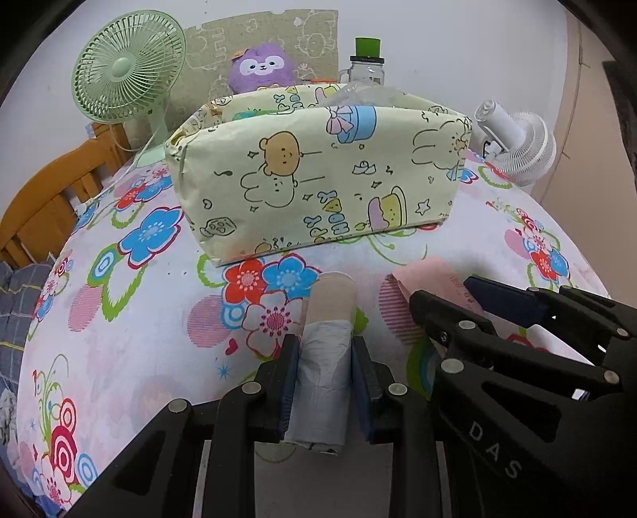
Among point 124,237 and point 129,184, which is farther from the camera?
point 129,184

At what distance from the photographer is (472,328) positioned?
7.9cm

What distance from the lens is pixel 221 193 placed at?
0.12m

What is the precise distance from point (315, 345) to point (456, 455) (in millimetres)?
82

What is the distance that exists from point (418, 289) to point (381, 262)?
4.0 cm

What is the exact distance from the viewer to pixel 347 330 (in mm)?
120

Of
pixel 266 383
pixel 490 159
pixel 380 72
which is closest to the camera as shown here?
pixel 266 383

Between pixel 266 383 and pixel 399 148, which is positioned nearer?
pixel 266 383

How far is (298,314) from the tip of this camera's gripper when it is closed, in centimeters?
2.4

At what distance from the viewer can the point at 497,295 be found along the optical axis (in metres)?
0.11

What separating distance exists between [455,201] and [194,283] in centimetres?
25.7

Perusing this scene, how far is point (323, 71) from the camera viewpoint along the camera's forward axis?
1.444 feet

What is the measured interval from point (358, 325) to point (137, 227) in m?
0.26

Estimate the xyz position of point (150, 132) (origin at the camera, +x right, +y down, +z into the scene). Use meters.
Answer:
(-0.434, -0.371, 0.425)

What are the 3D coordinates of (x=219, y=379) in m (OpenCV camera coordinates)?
(-0.056, 0.057, 0.120)

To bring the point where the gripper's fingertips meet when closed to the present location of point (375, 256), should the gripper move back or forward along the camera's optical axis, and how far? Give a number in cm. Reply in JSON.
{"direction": "forward", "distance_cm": 4.3}

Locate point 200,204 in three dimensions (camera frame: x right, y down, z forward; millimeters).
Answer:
(-67, -41, 120)

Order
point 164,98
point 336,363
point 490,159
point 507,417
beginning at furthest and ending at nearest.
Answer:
point 490,159, point 164,98, point 336,363, point 507,417

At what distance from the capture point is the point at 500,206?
0.22 m

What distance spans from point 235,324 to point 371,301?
0.09m

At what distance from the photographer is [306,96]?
206 mm

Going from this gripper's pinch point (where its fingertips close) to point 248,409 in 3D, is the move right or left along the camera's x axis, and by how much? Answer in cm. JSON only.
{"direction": "left", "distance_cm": 2.3}

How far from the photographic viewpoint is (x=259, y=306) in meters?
0.15

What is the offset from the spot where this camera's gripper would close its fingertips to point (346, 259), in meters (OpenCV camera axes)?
(0.018, -0.048, 0.041)

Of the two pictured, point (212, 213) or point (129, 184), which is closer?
point (212, 213)

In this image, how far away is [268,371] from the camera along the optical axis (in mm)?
92
